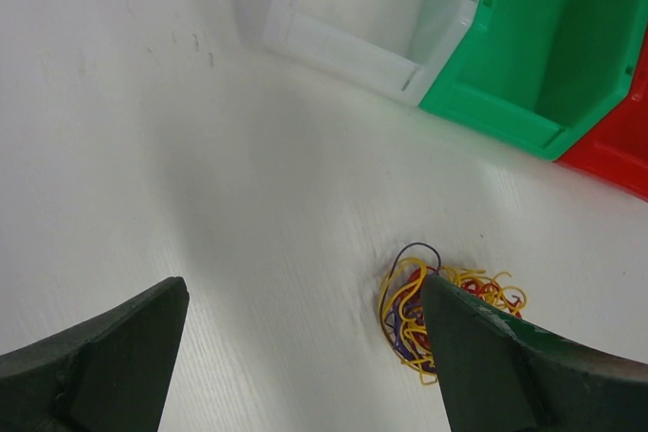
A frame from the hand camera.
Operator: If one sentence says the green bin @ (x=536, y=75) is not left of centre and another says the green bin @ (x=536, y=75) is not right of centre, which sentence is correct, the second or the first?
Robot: the first
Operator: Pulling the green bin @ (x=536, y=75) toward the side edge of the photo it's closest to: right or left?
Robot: right
